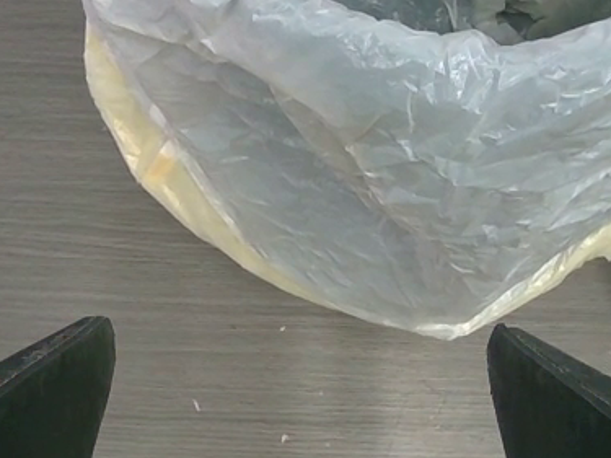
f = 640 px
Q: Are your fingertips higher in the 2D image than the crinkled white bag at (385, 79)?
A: No.
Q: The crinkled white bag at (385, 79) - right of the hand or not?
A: Yes
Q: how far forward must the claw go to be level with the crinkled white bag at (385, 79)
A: That'd be 3.0cm.
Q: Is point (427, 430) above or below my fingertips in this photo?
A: In the photo, point (427, 430) is below the fingertips.
